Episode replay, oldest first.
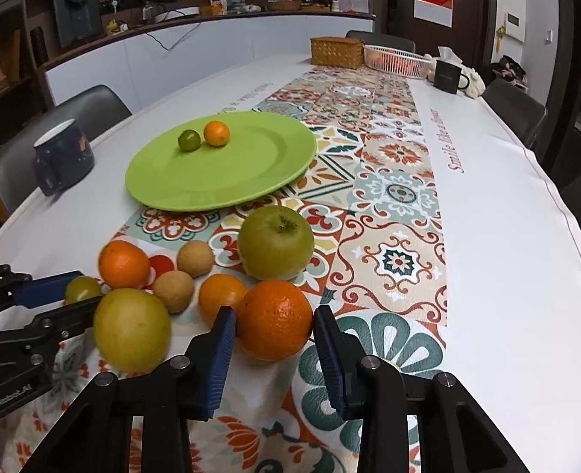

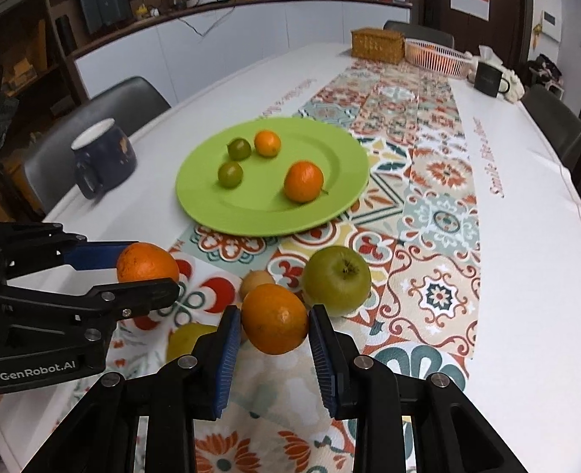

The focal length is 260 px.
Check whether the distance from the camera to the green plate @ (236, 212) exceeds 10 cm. yes
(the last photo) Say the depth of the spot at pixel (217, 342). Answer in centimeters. It's roughly 8.4 cm from the lens.
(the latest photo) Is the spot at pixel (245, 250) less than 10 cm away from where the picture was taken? no
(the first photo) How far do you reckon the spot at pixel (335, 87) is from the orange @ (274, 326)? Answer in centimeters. Approximately 57.4 cm.
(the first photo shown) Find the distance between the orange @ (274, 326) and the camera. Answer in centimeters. 11.1 cm, roughly.
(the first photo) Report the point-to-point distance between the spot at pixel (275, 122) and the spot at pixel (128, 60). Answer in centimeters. Around 100.8 cm.
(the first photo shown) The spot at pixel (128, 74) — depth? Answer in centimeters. Looks like 81.7 cm.
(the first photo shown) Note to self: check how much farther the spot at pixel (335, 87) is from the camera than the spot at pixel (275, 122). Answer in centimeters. 20.3 cm behind.
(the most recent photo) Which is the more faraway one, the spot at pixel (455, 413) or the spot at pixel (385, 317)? Probably the spot at pixel (385, 317).
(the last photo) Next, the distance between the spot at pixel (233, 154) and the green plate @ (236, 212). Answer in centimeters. About 10.0 cm, straight-line.
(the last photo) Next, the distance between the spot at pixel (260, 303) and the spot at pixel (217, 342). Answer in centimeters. Straight line: 3.1 cm.
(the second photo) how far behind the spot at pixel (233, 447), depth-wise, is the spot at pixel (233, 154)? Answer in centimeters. That's about 17.7 cm.
